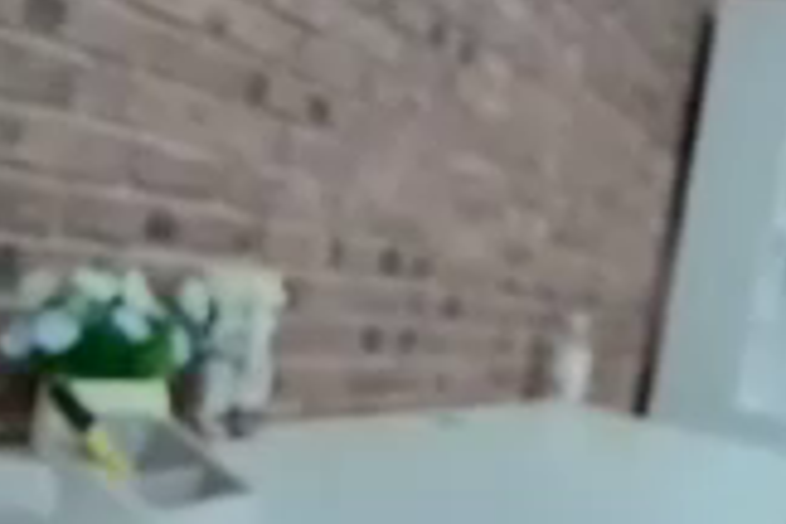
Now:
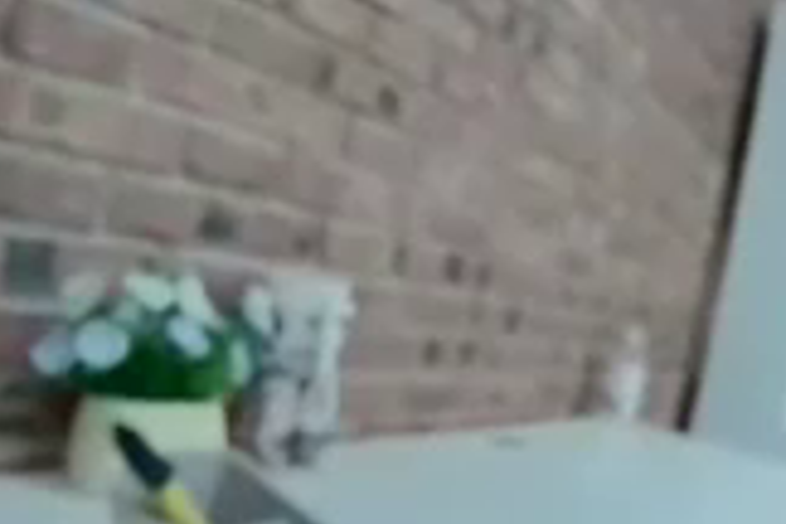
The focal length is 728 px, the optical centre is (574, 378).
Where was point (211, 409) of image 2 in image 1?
[154, 387]
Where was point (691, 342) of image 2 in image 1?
[646, 327]
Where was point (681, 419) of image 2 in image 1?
[637, 402]
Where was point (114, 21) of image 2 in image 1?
[62, 53]
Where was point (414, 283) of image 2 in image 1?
[352, 276]
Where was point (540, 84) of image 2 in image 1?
[470, 88]
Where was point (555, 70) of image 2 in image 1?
[485, 74]
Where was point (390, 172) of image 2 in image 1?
[325, 175]
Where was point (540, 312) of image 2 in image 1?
[481, 301]
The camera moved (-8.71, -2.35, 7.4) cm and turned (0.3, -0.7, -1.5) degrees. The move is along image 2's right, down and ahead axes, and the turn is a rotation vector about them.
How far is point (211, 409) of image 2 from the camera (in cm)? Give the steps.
Match in image 1: (154, 387)
Lens distortion: too large to triangulate
Depth by eye ≈ 55.7 cm
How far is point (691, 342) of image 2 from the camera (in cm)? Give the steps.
Match in image 1: (646, 327)
Lens distortion: small
Without the rotation = (646, 327) rotated by (-0.3, 0.7, 1.5) degrees = (656, 333)
Disparity in x = 656 − 691 = -35 px
Pixels from centre = 656 − 574 = 82 px
Depth = (focal length × move right − pixels from centre × move ahead) ÷ disparity = (728 × (-8.71) − 82 × 7.4) ÷ (-35) = (-6340.88 − 606.8) ÷ (-35) = -6947.68 ÷ (-35) = 198.5 cm
